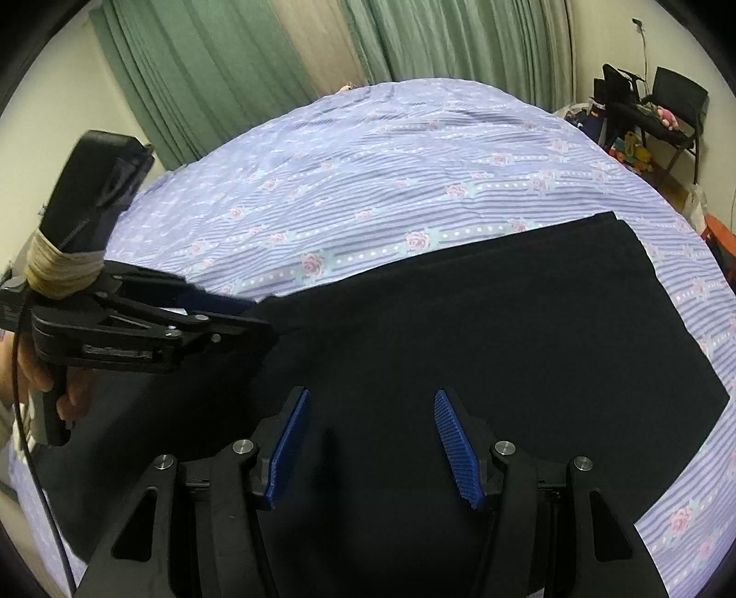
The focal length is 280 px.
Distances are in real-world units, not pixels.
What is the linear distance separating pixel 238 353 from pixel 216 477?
0.137 metres

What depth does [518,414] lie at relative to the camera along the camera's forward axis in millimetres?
123

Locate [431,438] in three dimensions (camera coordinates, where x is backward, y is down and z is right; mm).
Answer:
(-128, 59, 29)

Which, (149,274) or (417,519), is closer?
(417,519)

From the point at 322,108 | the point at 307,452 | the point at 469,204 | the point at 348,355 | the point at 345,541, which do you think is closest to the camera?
the point at 345,541

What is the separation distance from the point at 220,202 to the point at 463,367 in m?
0.422

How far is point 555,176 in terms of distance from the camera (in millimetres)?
237

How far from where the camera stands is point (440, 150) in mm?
306

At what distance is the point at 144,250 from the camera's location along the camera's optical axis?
0.384m

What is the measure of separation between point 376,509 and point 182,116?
235.5 centimetres

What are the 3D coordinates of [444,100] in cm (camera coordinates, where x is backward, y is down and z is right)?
(-50.1, -50.3, 16.7)

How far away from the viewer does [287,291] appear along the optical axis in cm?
21.3

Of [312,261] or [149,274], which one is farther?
[312,261]

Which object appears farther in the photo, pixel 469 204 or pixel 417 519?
pixel 469 204

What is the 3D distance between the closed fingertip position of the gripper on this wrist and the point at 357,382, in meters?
0.027

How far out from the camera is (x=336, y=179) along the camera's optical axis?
30.5 centimetres

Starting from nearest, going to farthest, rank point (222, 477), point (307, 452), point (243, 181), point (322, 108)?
point (222, 477)
point (307, 452)
point (243, 181)
point (322, 108)

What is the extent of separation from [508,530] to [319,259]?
0.216 metres

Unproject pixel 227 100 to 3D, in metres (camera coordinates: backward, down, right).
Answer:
(-1.321, -1.482, -0.989)

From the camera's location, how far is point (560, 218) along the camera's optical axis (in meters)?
0.196

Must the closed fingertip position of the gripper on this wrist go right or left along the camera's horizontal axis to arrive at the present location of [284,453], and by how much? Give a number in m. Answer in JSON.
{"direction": "left", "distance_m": 0.029}

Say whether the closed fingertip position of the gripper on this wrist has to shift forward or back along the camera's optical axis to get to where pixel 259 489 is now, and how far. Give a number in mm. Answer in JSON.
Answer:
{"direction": "back", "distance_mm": 68}

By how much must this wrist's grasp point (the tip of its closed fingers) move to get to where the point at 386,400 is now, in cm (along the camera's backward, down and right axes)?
(-1.5, 0.7, 0.6)

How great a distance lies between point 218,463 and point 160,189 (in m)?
1.326

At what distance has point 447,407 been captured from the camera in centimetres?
10.3

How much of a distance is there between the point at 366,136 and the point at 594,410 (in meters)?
0.449

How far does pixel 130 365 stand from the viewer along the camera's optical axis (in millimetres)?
88
